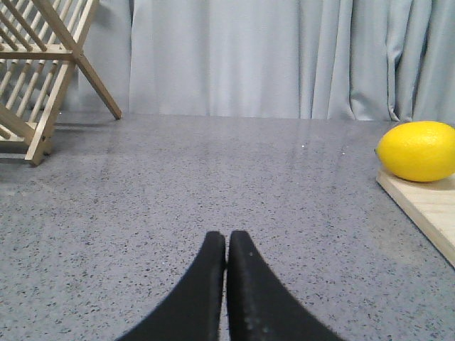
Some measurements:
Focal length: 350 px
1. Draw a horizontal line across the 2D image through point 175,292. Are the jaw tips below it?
No.
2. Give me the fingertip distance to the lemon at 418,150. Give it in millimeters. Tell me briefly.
Distance from the fingertips to the lemon at 418,150: 320 mm.
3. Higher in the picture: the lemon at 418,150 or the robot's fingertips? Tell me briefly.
The lemon at 418,150 is higher in the picture.
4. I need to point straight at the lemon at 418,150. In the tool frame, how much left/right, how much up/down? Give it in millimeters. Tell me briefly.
The gripper should go 200 mm right and 50 mm down.
